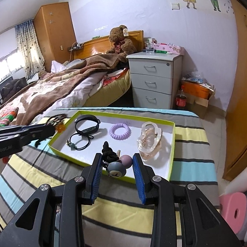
closer one (the green bead seen at x=72, y=145, the spot at pixel x=197, y=73) = the green bead seen at x=72, y=145
the black wristband seen at x=87, y=124 camera depth = 33.5 cm
the striped cloth seen at x=189, y=170 vs the spot at pixel x=157, y=46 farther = the spot at pixel x=157, y=46
